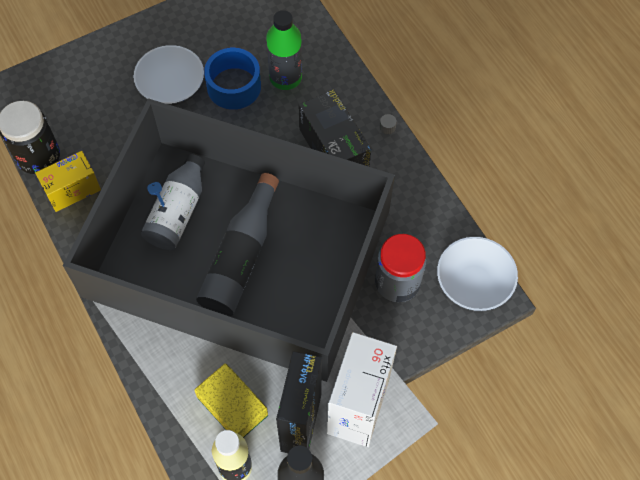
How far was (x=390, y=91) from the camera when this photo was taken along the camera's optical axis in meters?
2.400

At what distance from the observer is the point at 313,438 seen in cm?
140.9

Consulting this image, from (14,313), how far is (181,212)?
81.4 cm

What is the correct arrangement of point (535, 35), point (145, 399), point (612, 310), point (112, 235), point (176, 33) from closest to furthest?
point (145, 399) < point (112, 235) < point (176, 33) < point (612, 310) < point (535, 35)

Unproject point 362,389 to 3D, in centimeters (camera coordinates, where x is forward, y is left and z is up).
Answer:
(127.4, -5.5, -19.4)

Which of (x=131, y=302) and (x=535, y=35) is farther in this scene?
(x=535, y=35)

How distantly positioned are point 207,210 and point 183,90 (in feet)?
0.765

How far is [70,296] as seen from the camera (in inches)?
85.24

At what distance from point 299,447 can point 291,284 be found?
1.254 ft

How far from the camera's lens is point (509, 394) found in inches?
81.69

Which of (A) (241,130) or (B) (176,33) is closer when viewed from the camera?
(A) (241,130)

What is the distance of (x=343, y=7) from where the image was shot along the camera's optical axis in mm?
2508

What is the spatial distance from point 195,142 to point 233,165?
7.3 cm

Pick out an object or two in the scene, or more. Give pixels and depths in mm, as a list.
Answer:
- bowl (477, 273): 1517 mm
- bottle (176, 205): 1503 mm

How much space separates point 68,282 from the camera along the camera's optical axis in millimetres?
2179

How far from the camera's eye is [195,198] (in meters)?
1.530

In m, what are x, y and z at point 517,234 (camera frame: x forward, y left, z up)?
(2.236, -0.451, 0.013)

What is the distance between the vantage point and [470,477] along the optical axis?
200.0cm
